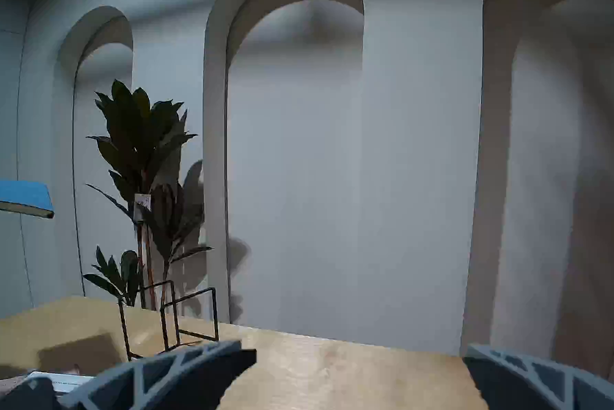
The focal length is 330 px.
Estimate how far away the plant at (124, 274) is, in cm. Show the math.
Physical size ~ 23.0 cm
Endpoints: (98, 262), (141, 282)
Size in the image = sqrt((141 - 98)**2 + (282 - 262)**2) = 47 px
Distance from the camera = focal length * physical size / size in the image = 330 * 23.0 / 47 = 161.5 cm
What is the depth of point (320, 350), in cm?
67.0
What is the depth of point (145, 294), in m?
1.69
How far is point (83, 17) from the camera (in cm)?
166.7
